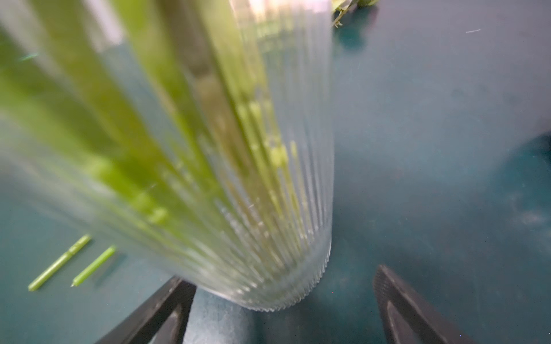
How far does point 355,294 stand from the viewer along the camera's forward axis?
12.2 cm

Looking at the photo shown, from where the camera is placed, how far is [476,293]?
0.114m

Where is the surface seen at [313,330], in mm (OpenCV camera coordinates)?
(19, 90, 115)

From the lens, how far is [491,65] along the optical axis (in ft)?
0.740

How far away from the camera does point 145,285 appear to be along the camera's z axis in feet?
0.463

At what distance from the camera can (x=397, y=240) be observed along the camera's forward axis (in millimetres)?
135

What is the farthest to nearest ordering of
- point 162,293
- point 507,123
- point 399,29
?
point 399,29 > point 507,123 > point 162,293

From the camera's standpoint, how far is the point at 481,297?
11.3cm

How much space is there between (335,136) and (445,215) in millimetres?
106

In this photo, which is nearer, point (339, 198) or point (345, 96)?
point (339, 198)

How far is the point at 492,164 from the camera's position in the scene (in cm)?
15.7

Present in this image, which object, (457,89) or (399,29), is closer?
(457,89)

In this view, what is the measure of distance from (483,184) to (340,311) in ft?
0.469

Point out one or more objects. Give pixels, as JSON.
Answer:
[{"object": "vase", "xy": [238, 178]}]

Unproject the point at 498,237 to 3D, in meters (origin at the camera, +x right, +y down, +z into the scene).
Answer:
(0.145, 0.043, 0.128)

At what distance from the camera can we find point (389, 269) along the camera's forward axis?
0.088 metres

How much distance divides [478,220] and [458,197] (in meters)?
0.018

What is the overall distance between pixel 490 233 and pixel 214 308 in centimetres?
19.2
